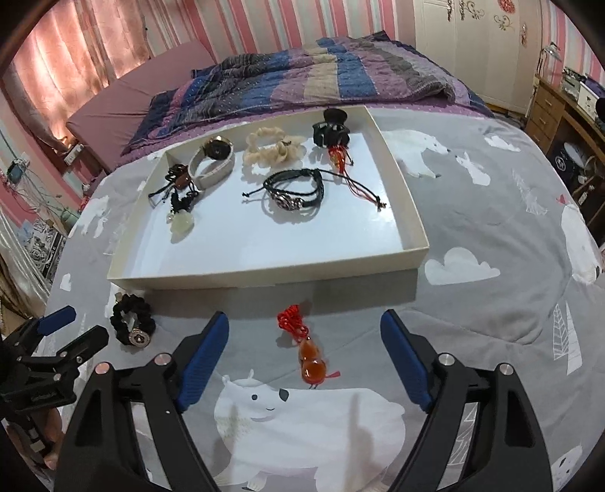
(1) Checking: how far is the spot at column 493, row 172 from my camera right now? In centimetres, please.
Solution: 21.7cm
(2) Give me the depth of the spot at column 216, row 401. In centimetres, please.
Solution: 15.2cm
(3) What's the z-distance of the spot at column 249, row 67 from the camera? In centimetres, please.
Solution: 124.2cm
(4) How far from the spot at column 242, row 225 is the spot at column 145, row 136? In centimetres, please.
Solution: 146.2cm
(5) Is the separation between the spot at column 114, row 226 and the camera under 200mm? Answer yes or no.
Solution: no
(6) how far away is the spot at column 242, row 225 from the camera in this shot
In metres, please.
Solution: 0.240m
